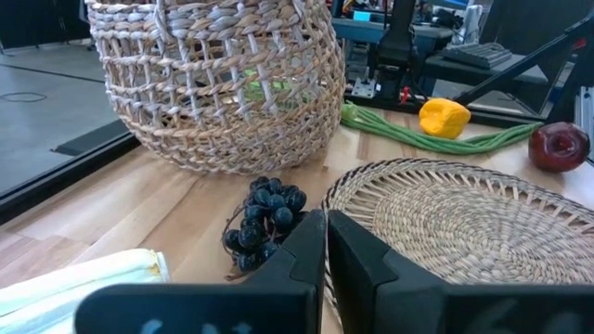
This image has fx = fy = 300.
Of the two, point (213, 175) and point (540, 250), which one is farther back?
point (213, 175)

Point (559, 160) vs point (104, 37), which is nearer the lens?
point (104, 37)

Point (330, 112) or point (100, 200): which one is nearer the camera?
point (100, 200)

